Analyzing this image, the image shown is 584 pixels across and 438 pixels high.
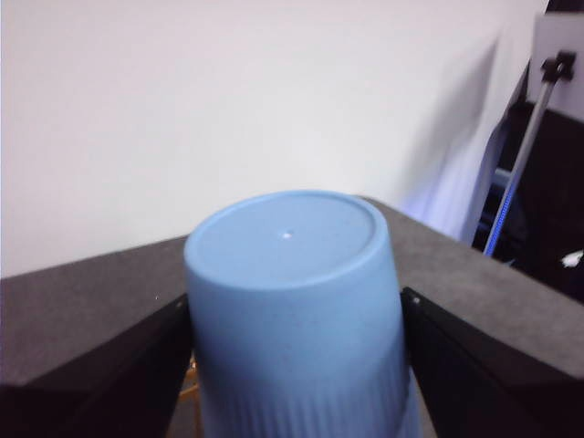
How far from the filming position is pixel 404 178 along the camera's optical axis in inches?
42.65

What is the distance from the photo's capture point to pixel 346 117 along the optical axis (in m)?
0.857

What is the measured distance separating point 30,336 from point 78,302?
0.073 metres

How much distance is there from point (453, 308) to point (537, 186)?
1.040 metres

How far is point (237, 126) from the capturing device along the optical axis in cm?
70.4

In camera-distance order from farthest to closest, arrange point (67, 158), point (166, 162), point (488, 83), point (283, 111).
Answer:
point (488, 83)
point (283, 111)
point (166, 162)
point (67, 158)

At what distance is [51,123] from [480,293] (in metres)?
0.687

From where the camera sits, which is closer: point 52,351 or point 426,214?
point 52,351

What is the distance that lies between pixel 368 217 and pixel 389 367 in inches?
1.56

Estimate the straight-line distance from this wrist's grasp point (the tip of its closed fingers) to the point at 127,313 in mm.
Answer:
488

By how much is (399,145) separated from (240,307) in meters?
0.973

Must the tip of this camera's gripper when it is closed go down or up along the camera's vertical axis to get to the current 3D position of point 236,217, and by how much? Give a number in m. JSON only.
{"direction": "up", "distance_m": 0.027}

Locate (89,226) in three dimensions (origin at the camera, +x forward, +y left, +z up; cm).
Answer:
(61.6, 30.9, -1.1)

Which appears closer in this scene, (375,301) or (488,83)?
(375,301)

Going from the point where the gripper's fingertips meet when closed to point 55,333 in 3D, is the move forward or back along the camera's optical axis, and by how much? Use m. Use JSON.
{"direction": "forward", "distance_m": 0.377}

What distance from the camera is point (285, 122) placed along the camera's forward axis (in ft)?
2.506

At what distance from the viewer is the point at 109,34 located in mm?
530

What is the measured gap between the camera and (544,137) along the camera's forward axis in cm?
139.7

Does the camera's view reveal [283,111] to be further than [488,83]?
No

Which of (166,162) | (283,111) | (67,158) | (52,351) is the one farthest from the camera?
(283,111)

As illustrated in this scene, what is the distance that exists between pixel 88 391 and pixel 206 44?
24.34 inches

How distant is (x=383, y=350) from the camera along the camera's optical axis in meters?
0.106

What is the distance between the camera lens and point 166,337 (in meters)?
0.106

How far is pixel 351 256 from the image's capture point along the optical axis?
9.8 cm

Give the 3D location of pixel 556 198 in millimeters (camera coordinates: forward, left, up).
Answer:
(1434, -886, 73)

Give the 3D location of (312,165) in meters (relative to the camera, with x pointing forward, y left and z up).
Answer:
(0.853, -0.029, 0.112)

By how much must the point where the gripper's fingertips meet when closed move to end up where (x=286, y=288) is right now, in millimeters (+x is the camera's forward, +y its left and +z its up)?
(-42, 2, 12)
